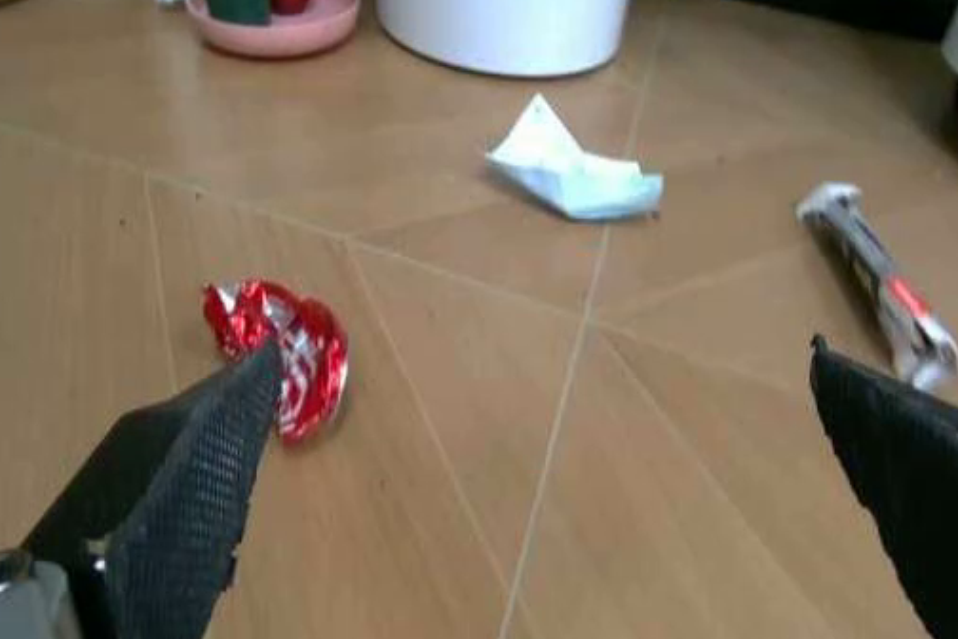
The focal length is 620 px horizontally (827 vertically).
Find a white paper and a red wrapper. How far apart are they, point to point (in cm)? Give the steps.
White paper: at (588, 187), depth: about 57.2 cm
Red wrapper: at (249, 310), depth: about 39.4 cm
Difference across the image: about 26.5 cm
Depth difference = 57.2 - 39.4 = 17.8 cm
Total distance = sqrt(difference across the image^2 + depth difference^2) = sqrt(26.5^2 + 17.8^2) = 31.9 cm
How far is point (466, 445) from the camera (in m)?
0.394
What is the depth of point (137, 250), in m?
0.493
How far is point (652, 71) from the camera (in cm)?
82.8
